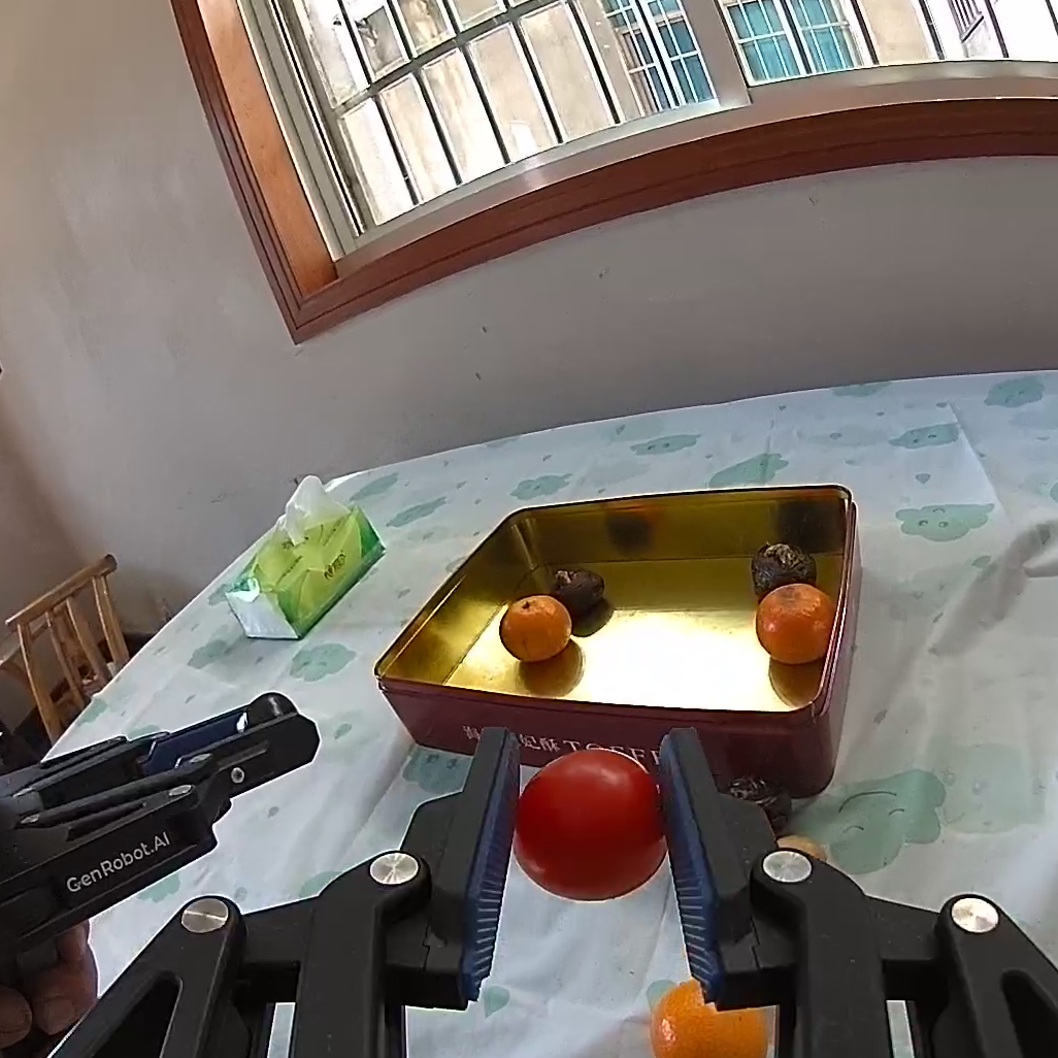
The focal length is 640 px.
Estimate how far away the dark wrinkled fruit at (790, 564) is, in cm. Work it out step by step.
Physical size ~ 3.6 cm
Edges: (751, 576), (812, 558)
Size in pixels = sqrt((812 - 751)**2 + (576 - 558)**2) = 64 px
Depth = focal length * physical size / size in pixels = 640 * 3.6 / 64 = 36.0 cm
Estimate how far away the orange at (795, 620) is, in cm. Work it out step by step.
Physical size ~ 3.9 cm
Edges: (795, 584), (795, 664)
Size in pixels = 664 - 584 = 80 px
Depth = focal length * physical size / size in pixels = 640 * 3.9 / 80 = 31.2 cm
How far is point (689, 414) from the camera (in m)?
0.637
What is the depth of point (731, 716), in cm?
23.0
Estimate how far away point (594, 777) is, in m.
0.113
